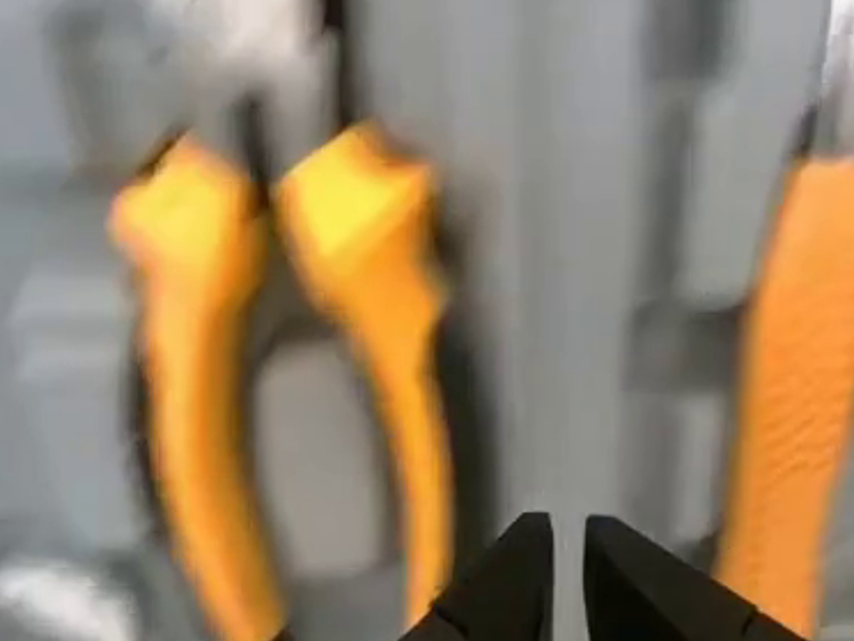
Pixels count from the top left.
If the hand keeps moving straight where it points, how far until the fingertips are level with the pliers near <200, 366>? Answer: Roughly 1.0 centimetres.
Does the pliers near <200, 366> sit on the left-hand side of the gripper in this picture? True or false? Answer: True.
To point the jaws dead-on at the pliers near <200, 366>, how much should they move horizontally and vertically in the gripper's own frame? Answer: 5.7 centimetres to the left, 2.5 centimetres up.
